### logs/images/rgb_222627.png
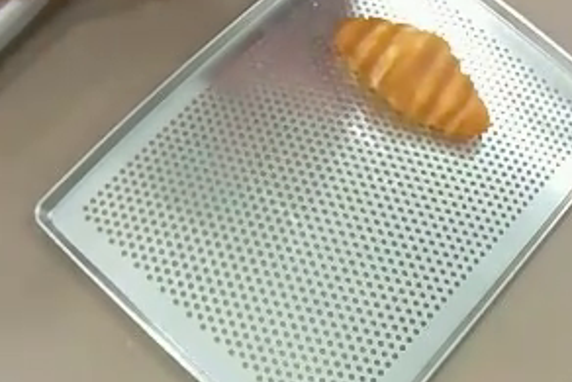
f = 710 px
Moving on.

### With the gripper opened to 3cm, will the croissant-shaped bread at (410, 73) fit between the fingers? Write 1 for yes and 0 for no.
0

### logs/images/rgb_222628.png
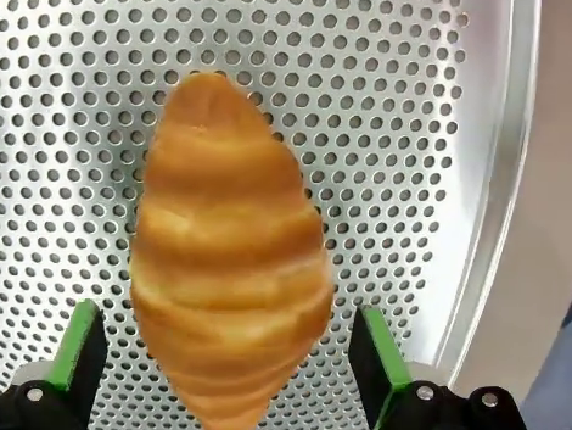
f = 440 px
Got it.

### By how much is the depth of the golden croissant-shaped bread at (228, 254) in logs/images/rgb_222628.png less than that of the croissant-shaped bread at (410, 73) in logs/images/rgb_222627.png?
40.2cm.

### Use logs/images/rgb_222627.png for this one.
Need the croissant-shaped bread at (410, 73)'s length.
14.2cm.

